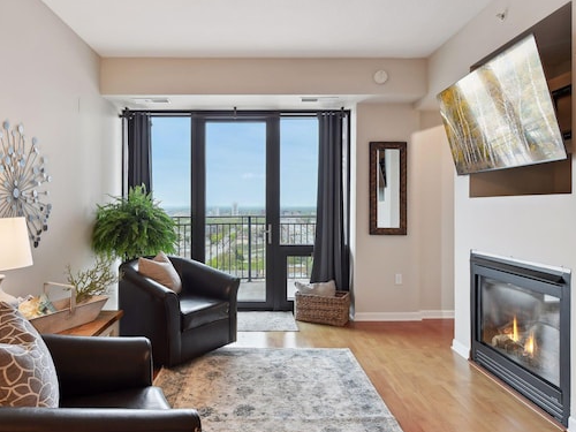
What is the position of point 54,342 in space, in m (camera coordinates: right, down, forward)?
(-1.00, 0.55, 1.73)

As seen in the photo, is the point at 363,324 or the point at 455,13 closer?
the point at 455,13

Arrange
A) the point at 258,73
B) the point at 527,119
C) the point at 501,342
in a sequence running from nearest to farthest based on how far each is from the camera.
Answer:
the point at 527,119 → the point at 501,342 → the point at 258,73

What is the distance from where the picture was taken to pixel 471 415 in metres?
2.57

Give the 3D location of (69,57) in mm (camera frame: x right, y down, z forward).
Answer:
(-1780, -1297, 3291)

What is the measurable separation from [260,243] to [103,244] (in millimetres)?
1816

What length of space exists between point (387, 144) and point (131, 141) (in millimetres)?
2778

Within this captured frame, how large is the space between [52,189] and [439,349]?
136 inches

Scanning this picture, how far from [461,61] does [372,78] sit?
87cm

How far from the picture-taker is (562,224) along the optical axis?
2.47m

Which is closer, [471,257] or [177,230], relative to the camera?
[471,257]

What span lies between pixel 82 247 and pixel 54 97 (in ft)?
4.31

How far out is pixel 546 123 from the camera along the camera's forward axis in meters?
2.40

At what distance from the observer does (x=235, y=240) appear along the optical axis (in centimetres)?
493

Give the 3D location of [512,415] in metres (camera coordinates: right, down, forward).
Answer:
(1.32, 1.18, 2.60)

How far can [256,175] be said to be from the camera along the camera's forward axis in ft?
15.9

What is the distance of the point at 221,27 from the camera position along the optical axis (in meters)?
3.38

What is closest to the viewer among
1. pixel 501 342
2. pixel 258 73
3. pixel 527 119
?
pixel 527 119

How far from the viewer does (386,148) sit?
458 centimetres

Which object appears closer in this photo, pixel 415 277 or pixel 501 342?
pixel 501 342

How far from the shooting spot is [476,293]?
11.2 ft

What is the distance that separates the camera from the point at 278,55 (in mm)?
4083

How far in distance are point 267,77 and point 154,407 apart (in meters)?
3.32
